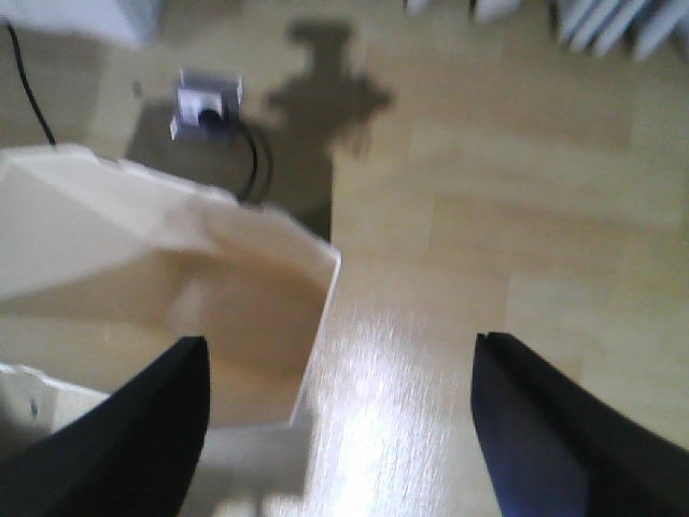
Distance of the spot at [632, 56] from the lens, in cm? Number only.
104.8
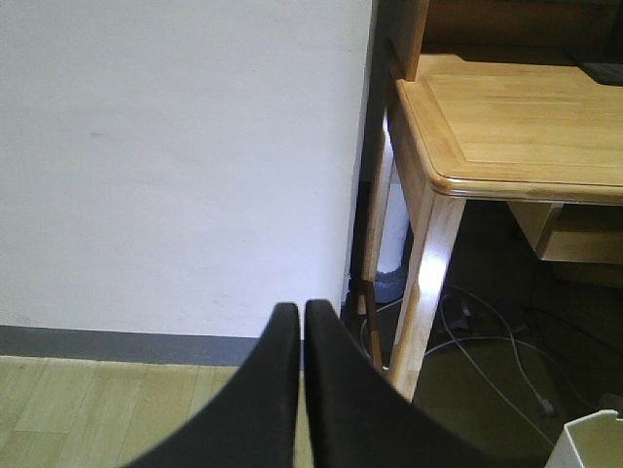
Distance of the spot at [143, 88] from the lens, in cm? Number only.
78.2
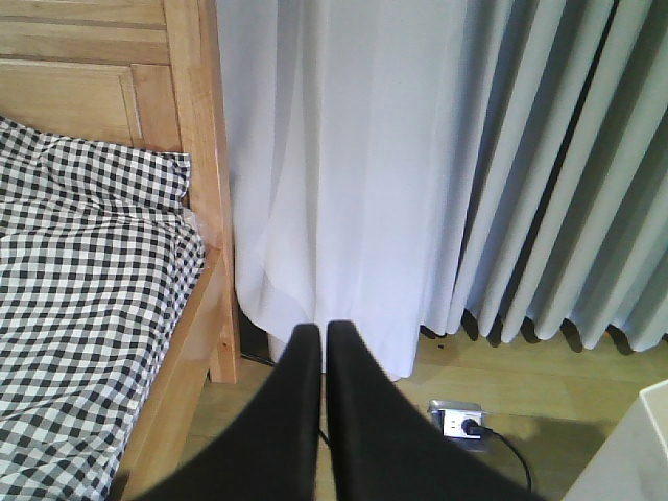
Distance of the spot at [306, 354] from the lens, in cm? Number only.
10.0
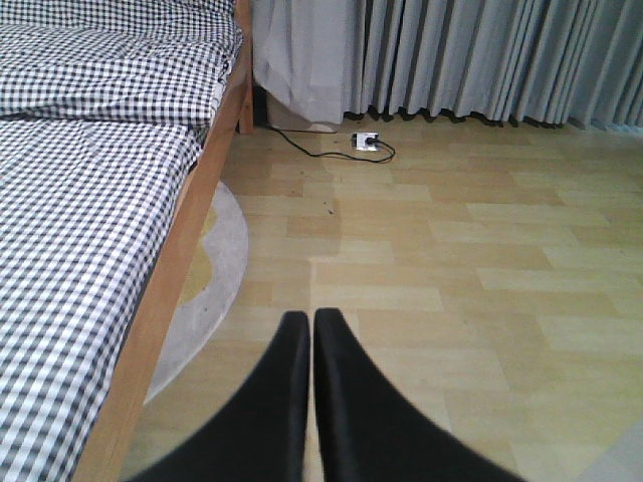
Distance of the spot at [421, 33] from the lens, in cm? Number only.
226.2
